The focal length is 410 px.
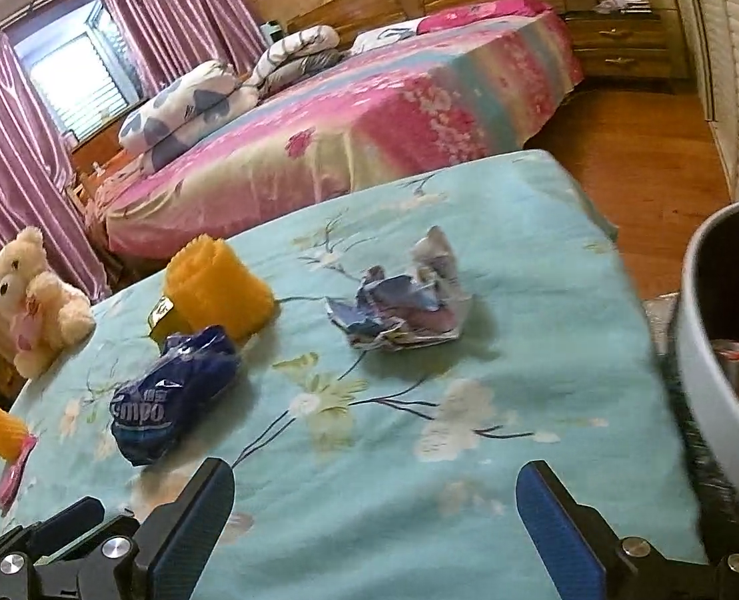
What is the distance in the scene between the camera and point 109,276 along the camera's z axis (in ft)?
6.995

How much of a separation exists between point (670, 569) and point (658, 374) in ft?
0.357

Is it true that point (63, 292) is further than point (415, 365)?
Yes

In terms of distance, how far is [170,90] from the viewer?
143.1cm

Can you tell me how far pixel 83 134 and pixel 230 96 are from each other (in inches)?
58.31

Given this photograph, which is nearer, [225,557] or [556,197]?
[225,557]

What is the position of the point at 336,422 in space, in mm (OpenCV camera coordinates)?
(-16, 58, 191)

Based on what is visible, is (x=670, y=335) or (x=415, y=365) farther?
(x=415, y=365)

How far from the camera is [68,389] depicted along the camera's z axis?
1.228ft

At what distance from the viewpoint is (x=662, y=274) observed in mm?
728

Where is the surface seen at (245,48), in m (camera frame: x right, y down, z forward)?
(-0.924, -1.949, 2.628)

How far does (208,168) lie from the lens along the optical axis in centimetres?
94.2

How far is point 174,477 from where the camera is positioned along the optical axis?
20.7 cm

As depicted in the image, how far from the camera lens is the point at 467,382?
0.178 m

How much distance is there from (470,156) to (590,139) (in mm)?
743

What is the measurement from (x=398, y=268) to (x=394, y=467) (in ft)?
0.448

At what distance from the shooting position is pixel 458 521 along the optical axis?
0.132m

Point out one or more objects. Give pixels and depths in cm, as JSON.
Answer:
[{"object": "crumpled blue-white wrapper", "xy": [406, 308], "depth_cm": 20.1}, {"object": "orange cup", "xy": [216, 288], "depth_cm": 26.0}, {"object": "teddy bear", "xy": [36, 301], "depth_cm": 43.5}, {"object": "crumpled blue packet", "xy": [173, 404], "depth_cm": 21.3}]
